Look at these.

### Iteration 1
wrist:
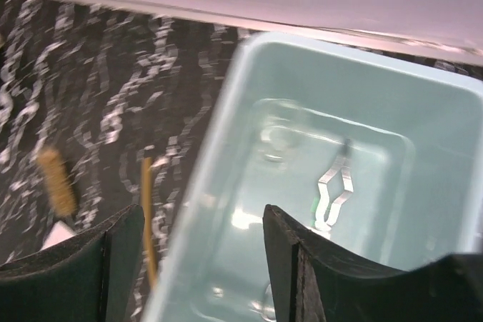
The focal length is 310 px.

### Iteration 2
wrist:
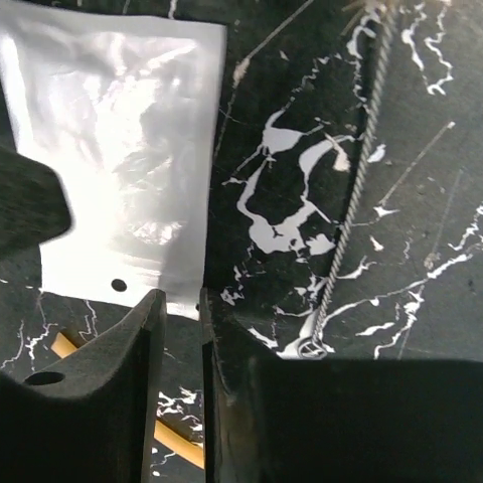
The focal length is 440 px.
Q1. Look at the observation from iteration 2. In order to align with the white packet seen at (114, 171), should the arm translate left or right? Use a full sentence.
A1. The white packet seen at (114, 171) is positioned to the gripper's left.

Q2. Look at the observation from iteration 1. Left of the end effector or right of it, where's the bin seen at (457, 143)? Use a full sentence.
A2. To line up with the bin seen at (457, 143), the gripper must shift right.

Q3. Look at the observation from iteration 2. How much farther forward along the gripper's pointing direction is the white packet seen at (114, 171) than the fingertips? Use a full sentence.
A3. Depth-wise, along the approach, the white packet seen at (114, 171) lies in front of the fingers by 1.9 cm.

